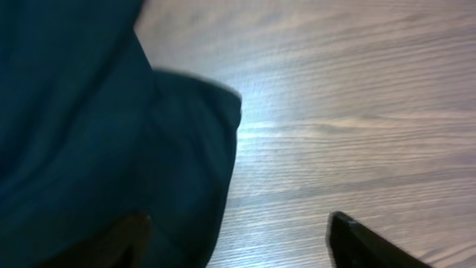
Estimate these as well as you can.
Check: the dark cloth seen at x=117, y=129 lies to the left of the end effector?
Yes.
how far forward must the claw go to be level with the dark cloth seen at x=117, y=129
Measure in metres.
It's 0.125 m.
